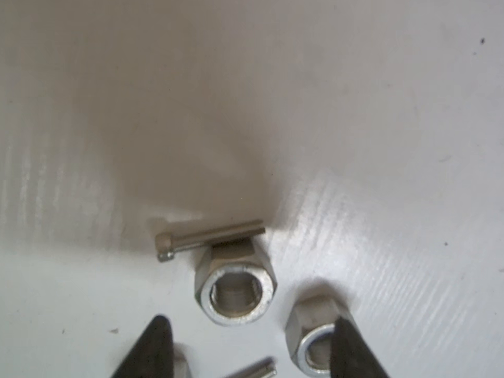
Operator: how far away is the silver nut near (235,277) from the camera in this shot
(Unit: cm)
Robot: The depth is 11.7 cm.
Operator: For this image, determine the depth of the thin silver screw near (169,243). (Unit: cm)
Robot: Approximately 11.1 cm.
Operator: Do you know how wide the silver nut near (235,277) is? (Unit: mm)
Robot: About 25 mm across.
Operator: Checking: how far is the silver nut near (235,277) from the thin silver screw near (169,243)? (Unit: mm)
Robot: Estimated: 25 mm.
